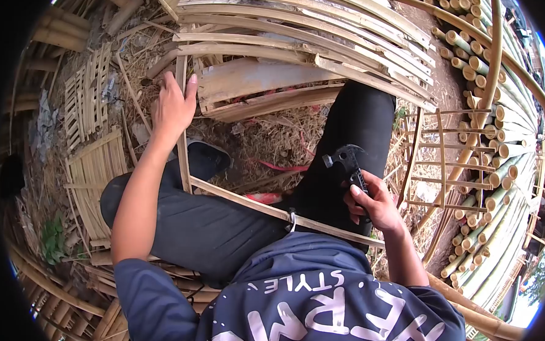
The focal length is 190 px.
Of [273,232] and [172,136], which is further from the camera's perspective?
[273,232]

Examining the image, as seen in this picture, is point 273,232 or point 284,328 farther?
point 273,232

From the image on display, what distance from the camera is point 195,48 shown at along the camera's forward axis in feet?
0.876

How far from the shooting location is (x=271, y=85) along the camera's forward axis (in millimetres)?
379

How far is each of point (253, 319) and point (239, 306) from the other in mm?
42

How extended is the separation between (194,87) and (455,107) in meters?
1.513

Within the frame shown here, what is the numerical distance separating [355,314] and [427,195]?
3.489 ft

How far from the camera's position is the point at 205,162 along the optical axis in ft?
1.873

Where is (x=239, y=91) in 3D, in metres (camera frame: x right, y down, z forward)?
(-0.073, -0.170, 0.379)

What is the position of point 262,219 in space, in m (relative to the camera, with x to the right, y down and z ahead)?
(-0.023, 0.110, 0.412)

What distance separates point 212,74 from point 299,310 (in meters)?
0.469

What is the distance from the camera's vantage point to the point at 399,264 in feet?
0.931

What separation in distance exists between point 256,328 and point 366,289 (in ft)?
0.512

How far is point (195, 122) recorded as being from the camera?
711mm

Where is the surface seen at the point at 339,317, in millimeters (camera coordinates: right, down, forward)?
(79, 181, 167)

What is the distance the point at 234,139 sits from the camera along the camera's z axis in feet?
2.383

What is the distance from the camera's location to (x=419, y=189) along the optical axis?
830 mm

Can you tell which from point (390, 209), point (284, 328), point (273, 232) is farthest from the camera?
point (273, 232)

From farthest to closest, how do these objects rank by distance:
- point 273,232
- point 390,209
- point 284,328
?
1. point 273,232
2. point 390,209
3. point 284,328

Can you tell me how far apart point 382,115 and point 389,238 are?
0.785ft

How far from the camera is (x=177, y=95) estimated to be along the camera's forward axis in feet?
0.962

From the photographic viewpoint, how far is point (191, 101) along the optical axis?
1.019ft
